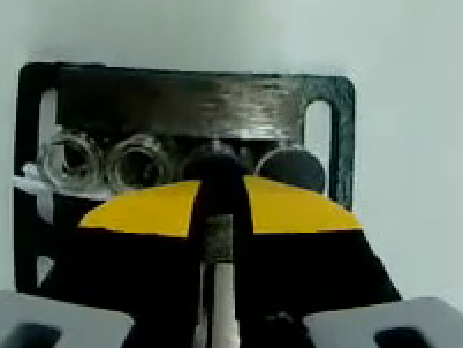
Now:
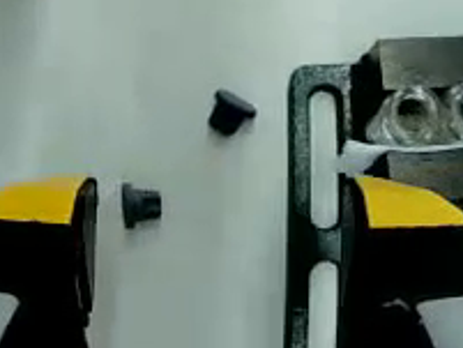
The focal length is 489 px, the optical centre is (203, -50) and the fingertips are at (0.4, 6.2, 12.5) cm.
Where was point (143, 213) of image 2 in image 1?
out of view
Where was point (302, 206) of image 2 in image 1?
[30, 201]
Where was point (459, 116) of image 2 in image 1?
[122, 176]
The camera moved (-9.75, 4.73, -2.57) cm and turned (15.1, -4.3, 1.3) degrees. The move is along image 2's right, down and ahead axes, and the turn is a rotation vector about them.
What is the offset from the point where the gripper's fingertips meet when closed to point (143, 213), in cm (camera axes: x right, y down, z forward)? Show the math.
Match in image 1: out of view, so can't triangulate
Depth by eye: about 16.8 cm
Right of the camera: about -2.3 cm
Down from the camera: about 10.1 cm
Offset = (right, down, depth) - fingertips = (-2.3, 10.1, 16.8) - (0.4, 6.2, 12.5) = (-2.7, 3.9, 4.3) cm
If I closed now, would that point be between the fingertips? no
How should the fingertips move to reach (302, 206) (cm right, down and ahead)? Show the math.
Match in image 1: (30, 201)
Lens distortion: too large to triangulate
Depth by eye: about 17.1 cm
Right of the camera: about 3.9 cm
Down from the camera: about 10.1 cm
Offset = (right, down, depth) - fingertips = (3.9, 10.1, 17.1) - (0.4, 6.2, 12.5) = (3.5, 3.9, 4.6) cm
If I closed now, would that point be between the fingertips? no
